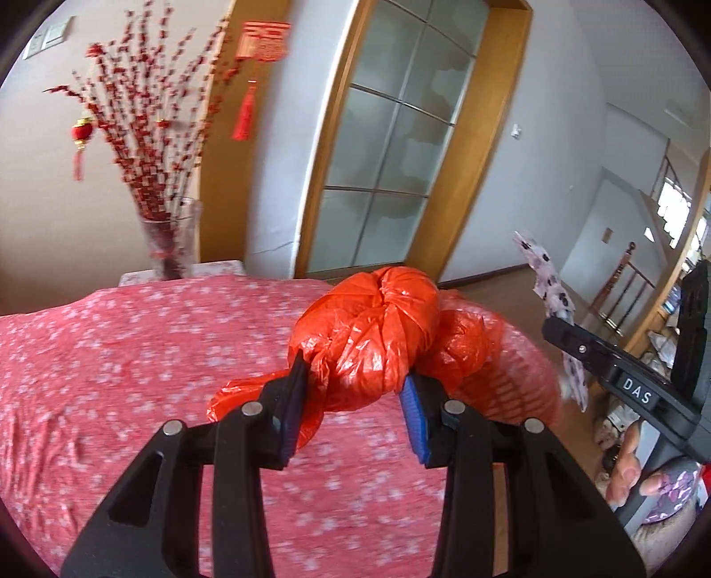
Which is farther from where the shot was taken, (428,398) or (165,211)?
(165,211)

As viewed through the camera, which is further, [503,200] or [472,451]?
[503,200]

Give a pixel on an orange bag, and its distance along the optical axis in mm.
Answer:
(369, 338), 101 mm

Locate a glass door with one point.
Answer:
(390,147)

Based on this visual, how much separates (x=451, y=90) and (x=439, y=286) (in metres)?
1.289

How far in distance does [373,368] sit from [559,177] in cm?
300.1

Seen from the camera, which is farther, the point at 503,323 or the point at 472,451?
the point at 503,323

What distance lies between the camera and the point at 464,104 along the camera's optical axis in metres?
1.237

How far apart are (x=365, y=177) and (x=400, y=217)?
1.342ft

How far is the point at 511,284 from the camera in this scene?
7.738 feet

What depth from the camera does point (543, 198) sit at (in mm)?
2007

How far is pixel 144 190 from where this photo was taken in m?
0.350

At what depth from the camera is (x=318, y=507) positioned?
0.166 meters

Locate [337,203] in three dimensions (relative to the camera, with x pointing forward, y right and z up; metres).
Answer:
(1.344, -0.082, 0.443)

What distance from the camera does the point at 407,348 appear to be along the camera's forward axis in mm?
99

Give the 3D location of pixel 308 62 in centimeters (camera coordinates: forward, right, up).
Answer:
(58.3, -13.2, 66.4)

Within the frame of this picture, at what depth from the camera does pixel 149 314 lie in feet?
0.835

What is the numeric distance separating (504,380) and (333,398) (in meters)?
0.450

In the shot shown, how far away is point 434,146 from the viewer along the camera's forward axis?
1.408 m
